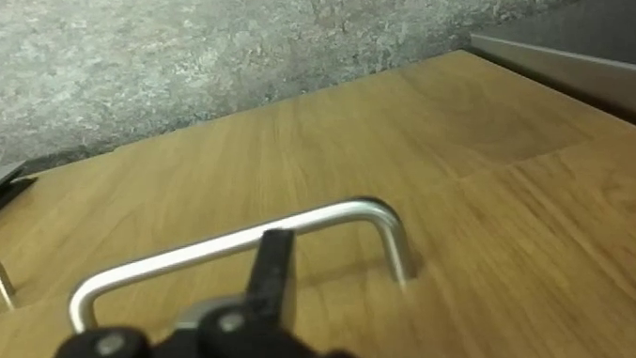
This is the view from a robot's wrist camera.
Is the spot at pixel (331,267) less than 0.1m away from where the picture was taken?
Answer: no
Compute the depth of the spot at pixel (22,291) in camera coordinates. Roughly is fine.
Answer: ~0.45m
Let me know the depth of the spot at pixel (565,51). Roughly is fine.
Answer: ~0.55m
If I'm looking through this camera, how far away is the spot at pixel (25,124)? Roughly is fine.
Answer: ~0.96m
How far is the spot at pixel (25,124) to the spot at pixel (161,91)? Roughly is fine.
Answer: ~0.19m
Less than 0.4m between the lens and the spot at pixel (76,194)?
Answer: no
